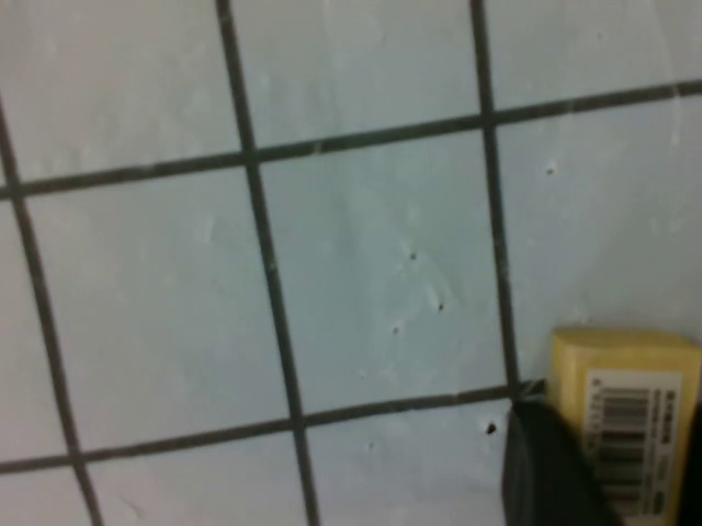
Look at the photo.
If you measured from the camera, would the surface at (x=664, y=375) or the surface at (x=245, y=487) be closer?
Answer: The surface at (x=664, y=375)
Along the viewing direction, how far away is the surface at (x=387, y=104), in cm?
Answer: 12.7 cm
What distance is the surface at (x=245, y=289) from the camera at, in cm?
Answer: 13.5 cm
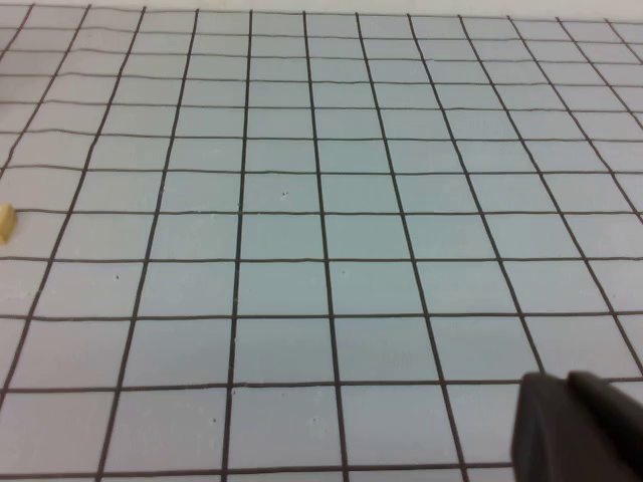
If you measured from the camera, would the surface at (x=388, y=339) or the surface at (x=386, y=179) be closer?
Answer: The surface at (x=388, y=339)
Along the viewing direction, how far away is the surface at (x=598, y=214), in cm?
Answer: 40.3 cm
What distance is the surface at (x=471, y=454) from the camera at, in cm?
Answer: 27.6 cm
